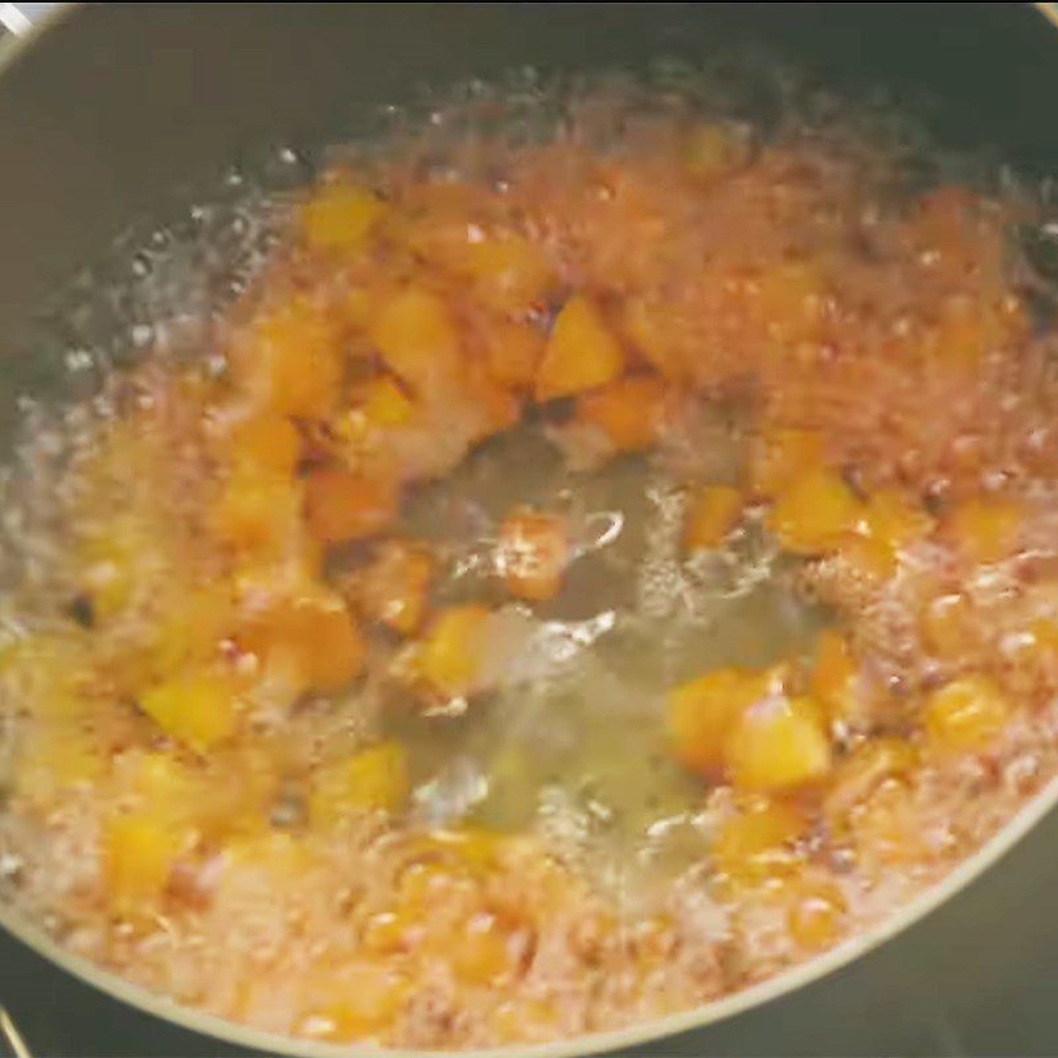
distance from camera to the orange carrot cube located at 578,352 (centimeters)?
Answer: 47.7 centimeters.
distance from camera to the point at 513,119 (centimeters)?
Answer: 49.2 centimeters.
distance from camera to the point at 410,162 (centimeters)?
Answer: 49.5 centimeters.
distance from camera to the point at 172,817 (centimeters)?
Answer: 44.9 centimeters.
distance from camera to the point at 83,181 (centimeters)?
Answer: 46.6 centimeters.
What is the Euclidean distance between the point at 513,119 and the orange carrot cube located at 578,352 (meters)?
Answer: 0.047 meters.
